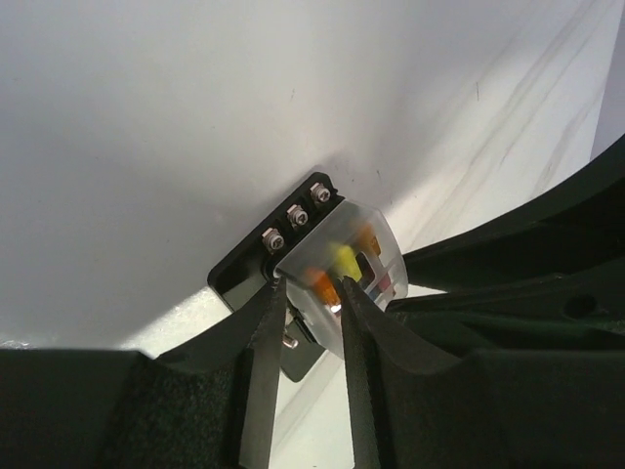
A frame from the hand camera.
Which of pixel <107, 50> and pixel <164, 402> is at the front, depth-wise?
pixel <164, 402>
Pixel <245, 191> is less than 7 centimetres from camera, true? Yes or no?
no
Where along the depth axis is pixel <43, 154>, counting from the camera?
approx. 9.7 centimetres
